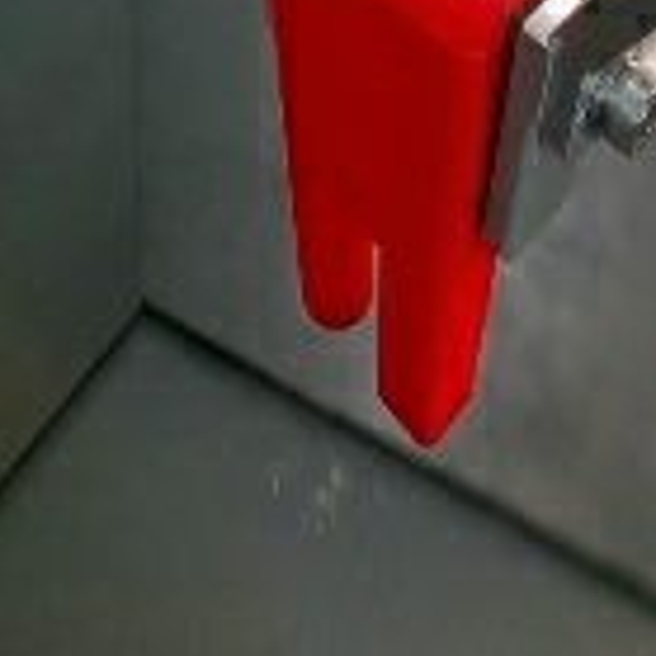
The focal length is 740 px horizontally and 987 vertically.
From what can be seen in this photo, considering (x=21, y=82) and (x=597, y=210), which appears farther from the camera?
(x=597, y=210)

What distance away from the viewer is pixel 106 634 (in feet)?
1.030

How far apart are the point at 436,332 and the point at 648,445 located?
317mm

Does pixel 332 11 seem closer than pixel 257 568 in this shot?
Yes

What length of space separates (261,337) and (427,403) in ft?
0.876

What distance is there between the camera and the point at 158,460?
378 millimetres

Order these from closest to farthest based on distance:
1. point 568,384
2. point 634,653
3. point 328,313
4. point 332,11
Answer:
1. point 332,11
2. point 328,313
3. point 634,653
4. point 568,384

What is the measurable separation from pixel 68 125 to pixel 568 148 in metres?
0.346

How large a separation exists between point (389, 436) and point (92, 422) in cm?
15.8

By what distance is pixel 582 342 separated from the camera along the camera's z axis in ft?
1.398

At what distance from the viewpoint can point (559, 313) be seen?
42.8cm

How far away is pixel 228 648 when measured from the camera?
0.326 meters

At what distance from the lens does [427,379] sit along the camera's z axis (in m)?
0.162

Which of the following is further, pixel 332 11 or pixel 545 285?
pixel 545 285

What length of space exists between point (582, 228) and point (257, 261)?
7.68 inches

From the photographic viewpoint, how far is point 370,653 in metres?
0.344

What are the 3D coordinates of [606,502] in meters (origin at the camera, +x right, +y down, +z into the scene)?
(0.156, 0.073, 0.413)

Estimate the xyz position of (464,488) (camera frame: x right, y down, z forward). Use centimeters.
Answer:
(7.7, 6.7, 41.8)

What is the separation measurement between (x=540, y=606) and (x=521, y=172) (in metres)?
0.315

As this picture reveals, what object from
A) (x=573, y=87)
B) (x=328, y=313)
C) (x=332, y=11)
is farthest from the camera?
(x=328, y=313)

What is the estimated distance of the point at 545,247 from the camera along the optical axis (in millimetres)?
435

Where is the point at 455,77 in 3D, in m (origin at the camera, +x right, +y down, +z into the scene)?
(0.019, -0.027, 0.106)

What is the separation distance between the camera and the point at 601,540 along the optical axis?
1.345 ft
